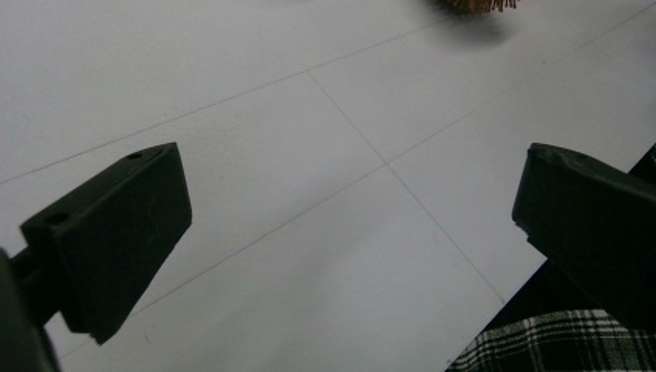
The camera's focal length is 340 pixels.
How far off is the surface at 124,140 from the surface at 217,20?
A: 8.1 cm
B: 12.2 cm

B

Which has the larger distance to the camera, the surface at 481,65 or the surface at 398,158?
A: the surface at 481,65
B: the surface at 398,158

A

Q: distance between the surface at 361,279 and the surface at 116,192?
A: 6.3 cm
B: 13.9 cm

B

Tell me the distance from the viewpoint to the surface at 361,279.
A: 8.6 cm
B: 18.0 cm

B

